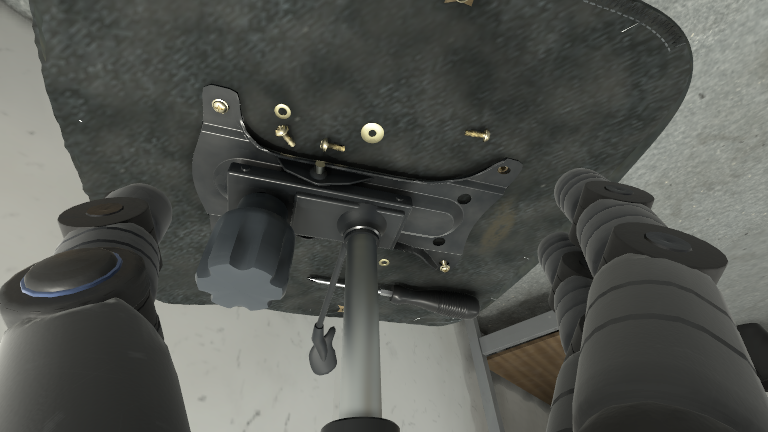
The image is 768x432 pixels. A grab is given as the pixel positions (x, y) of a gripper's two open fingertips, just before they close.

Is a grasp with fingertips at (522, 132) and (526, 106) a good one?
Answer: No

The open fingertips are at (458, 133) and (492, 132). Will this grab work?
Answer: Yes

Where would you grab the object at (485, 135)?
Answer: [[475, 156], [484, 104]]

